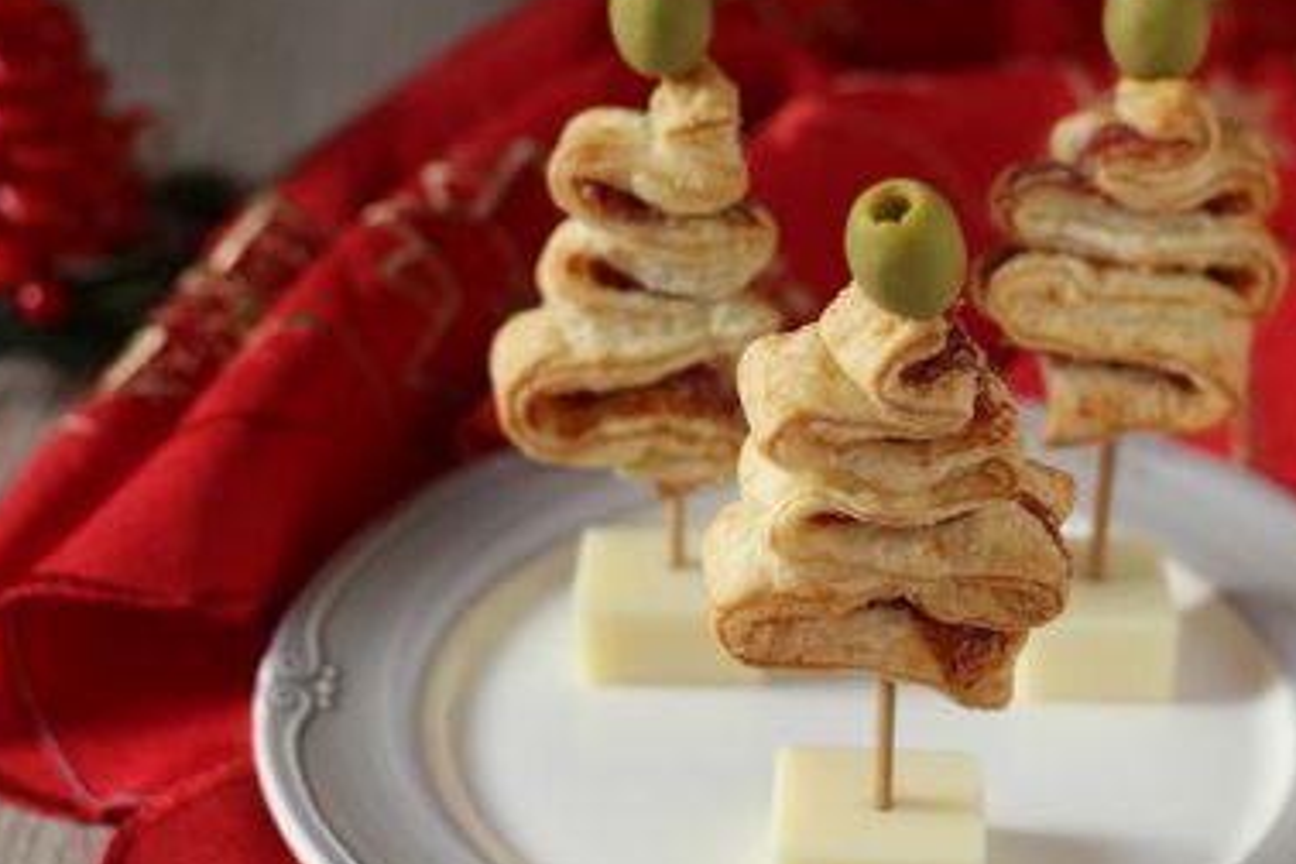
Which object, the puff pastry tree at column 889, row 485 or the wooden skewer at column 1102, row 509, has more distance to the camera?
The wooden skewer.

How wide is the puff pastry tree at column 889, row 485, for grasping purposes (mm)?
51 millimetres.

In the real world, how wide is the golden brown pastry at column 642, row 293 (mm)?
42 millimetres.

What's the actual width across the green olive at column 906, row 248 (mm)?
18 millimetres.

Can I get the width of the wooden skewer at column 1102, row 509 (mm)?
3 millimetres.

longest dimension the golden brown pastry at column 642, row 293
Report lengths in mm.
72 millimetres.

